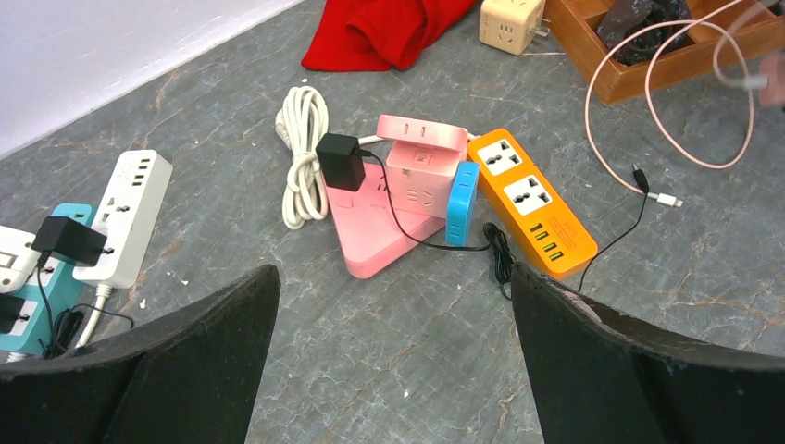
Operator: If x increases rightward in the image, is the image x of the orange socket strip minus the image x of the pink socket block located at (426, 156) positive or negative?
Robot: positive
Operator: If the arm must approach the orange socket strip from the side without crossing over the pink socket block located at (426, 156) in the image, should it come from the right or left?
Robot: right
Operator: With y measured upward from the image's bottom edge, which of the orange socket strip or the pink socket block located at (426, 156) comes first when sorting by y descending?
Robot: the pink socket block
